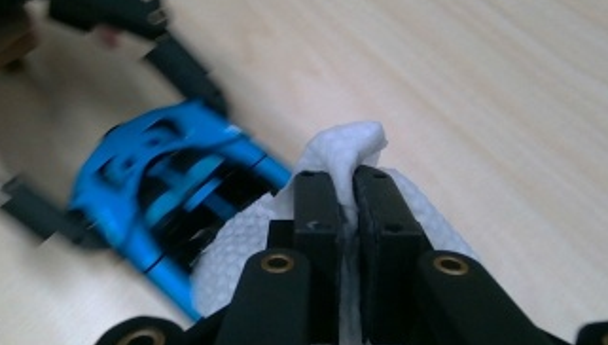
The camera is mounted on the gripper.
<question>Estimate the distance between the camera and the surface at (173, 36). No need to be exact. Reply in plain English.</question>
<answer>16 centimetres or so.</answer>
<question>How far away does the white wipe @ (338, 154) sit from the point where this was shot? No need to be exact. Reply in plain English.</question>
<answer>9 centimetres, roughly.</answer>
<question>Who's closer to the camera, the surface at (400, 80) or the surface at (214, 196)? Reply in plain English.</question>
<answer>the surface at (214, 196)</answer>
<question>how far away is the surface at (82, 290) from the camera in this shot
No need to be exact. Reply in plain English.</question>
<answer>I'd estimate 15 centimetres.</answer>
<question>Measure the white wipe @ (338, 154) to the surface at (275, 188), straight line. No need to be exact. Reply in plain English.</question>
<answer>approx 6 centimetres</answer>
